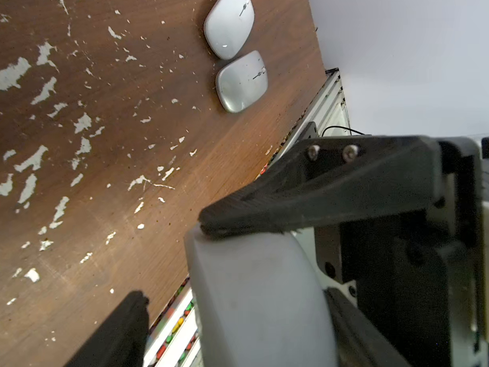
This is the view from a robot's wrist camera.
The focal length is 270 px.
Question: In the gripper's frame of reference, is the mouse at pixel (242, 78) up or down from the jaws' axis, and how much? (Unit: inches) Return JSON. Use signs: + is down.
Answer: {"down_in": -0.5}

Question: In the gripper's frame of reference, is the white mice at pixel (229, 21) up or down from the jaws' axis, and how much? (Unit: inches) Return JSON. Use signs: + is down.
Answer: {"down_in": -2.9}

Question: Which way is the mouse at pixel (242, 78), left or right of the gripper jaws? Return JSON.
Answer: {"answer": "right"}

